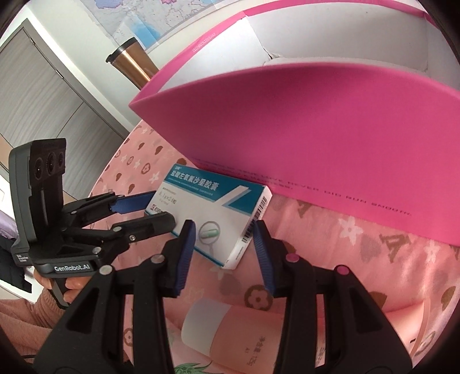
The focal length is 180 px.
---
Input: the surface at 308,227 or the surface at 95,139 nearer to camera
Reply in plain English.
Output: I'd say the surface at 308,227.
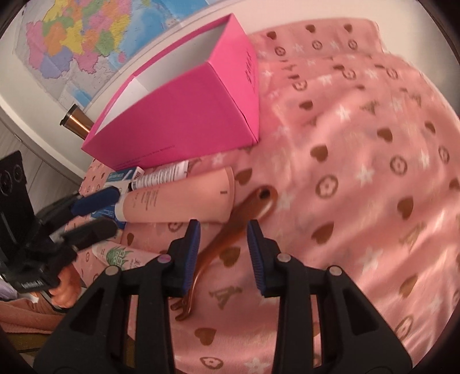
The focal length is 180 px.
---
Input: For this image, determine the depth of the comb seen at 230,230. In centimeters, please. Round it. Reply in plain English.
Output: The camera is 14 cm from the comb seen at 230,230.
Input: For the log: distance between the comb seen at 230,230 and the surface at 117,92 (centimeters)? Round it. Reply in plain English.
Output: I'd say 39 cm.
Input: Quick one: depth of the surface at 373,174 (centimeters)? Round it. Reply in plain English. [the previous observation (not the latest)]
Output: Looks like 5 cm.
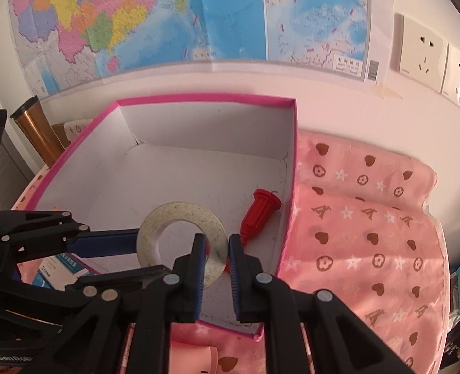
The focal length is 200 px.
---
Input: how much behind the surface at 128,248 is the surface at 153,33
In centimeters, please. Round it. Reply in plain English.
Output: Depth difference is 10 cm.
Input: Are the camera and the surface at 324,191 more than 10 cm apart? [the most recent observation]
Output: Yes.
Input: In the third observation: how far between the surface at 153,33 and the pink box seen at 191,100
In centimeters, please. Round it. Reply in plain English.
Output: About 13 cm apart.
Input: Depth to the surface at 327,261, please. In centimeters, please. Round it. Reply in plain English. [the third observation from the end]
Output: The depth is 9 cm.
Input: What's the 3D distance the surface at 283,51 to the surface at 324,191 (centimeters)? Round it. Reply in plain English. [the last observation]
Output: Estimated: 20 cm.
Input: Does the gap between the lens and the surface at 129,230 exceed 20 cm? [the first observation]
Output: No.
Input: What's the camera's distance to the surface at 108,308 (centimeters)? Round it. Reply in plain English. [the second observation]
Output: 4 cm from the camera.
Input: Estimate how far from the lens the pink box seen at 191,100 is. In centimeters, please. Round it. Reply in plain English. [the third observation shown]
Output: 26 cm, roughly.
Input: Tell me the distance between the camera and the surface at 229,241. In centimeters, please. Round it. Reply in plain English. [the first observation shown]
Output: 12 cm, roughly.
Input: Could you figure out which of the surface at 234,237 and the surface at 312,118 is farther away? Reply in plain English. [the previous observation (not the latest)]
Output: It's the surface at 312,118.
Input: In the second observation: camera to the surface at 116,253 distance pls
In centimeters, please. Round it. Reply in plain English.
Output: I'd estimate 18 cm.
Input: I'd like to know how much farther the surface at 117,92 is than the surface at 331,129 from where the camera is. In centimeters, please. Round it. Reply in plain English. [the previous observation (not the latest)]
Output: Depth difference is 17 cm.
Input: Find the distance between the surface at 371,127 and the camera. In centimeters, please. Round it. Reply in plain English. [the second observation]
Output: Depth: 12 cm.
